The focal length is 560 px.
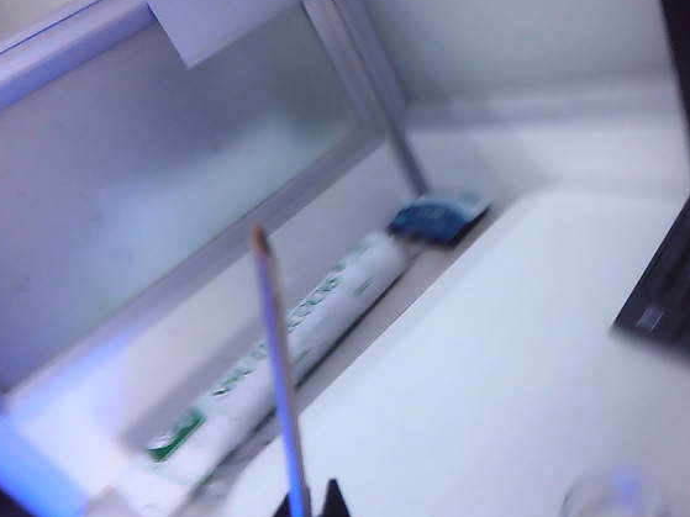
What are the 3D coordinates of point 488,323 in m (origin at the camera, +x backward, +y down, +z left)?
(-0.500, 0.059, -0.129)

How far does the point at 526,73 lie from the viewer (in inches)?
22.76

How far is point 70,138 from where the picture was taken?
58.9cm

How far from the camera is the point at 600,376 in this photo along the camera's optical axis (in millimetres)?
399

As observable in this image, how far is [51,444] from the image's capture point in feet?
1.998

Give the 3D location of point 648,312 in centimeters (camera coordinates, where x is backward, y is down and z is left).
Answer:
(-39.7, 3.9, -21.9)

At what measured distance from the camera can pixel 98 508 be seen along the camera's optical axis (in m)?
0.629

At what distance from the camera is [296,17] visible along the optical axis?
683 mm

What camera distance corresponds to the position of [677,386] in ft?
1.193

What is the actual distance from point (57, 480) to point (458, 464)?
0.462 metres

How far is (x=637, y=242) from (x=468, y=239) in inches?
9.46

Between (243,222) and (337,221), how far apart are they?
13.3 cm

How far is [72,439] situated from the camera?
0.619 metres

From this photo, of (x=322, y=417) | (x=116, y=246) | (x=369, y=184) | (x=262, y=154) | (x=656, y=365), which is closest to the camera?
(x=656, y=365)

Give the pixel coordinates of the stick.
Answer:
[279,379]

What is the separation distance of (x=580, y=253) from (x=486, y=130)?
0.210 meters

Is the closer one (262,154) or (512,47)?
(512,47)

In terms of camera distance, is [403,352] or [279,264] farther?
[279,264]
